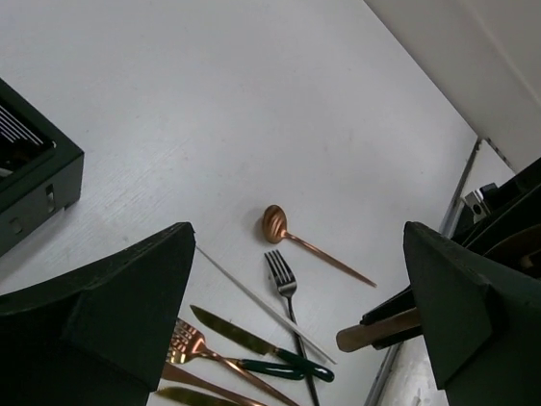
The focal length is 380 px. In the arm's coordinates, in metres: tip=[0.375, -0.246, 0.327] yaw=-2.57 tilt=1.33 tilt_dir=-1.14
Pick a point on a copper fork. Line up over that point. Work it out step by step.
Copper fork: pixel (193, 342)
Where the gripper would land: (155, 304)
Error right in the image ≈ 0.044 m
Error up in the image ≈ -0.038 m
Image right, in the arm's axes = (cos(yaw), sin(yaw)) = (cos(-2.57), sin(-2.57)) = (-0.841, -0.541)
Image up, in the arm's axes = (-sin(yaw), cos(yaw)) = (0.541, -0.841)
Move = error right × image right + error up × image up = 0.044 × (-0.841, -0.541) + (-0.038) × (0.541, -0.841) = (-0.058, 0.008) m
Goal = tip + move = (0.375, -0.246) + (-0.058, 0.008) = (0.317, -0.238) m
Length of the move = √((-0.058)² + 0.008²) = 0.059 m
Lined up before moving (within 0.02 m)? 0.059 ≥ 0.02, so no
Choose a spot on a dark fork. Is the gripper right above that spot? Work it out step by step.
Dark fork: pixel (281, 275)
Where the gripper would land: (155, 304)
Error right in the image ≈ 0.142 m
Error up in the image ≈ 0.041 m
Image right, in the arm's axes = (cos(yaw), sin(yaw)) = (cos(-2.57), sin(-2.57)) = (-0.841, -0.541)
Image up, in the arm's axes = (-sin(yaw), cos(yaw)) = (0.541, -0.841)
Move = error right × image right + error up × image up = 0.142 × (-0.841, -0.541) + 0.041 × (0.541, -0.841) = (-0.097, -0.111) m
Goal = tip + move = (0.375, -0.246) + (-0.097, -0.111) = (0.278, -0.357) m
Length of the move = √((-0.097)² + (-0.111)²) = 0.147 m
Lined up (within 0.02 m)? 0.147 ≥ 0.02, so no
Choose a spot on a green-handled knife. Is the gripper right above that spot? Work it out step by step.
Green-handled knife: pixel (250, 347)
Where the gripper would land: (155, 304)
Error right in the image ≈ 0.111 m
Error up in the image ≈ -0.043 m
Image right, in the arm's axes = (cos(yaw), sin(yaw)) = (cos(-2.57), sin(-2.57)) = (-0.841, -0.541)
Image up, in the arm's axes = (-sin(yaw), cos(yaw)) = (0.541, -0.841)
Move = error right × image right + error up × image up = 0.111 × (-0.841, -0.541) + (-0.043) × (0.541, -0.841) = (-0.117, -0.024) m
Goal = tip + move = (0.375, -0.246) + (-0.117, -0.024) = (0.258, -0.270) m
Length of the move = √((-0.117)² + (-0.024)²) = 0.119 m
Lined up (within 0.02 m)? 0.119 ≥ 0.02, so no
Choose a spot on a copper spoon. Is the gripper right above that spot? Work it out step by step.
Copper spoon: pixel (276, 224)
Where the gripper would land: (155, 304)
Error right in the image ≈ 0.128 m
Error up in the image ≈ 0.102 m
Image right, in the arm's axes = (cos(yaw), sin(yaw)) = (cos(-2.57), sin(-2.57)) = (-0.841, -0.541)
Image up, in the arm's axes = (-sin(yaw), cos(yaw)) = (0.541, -0.841)
Move = error right × image right + error up × image up = 0.128 × (-0.841, -0.541) + 0.102 × (0.541, -0.841) = (-0.052, -0.155) m
Goal = tip + move = (0.375, -0.246) + (-0.052, -0.155) = (0.323, -0.401) m
Length of the move = √((-0.052)² + (-0.155)²) = 0.163 m
Lined up (within 0.02 m)? 0.163 ≥ 0.02, so no
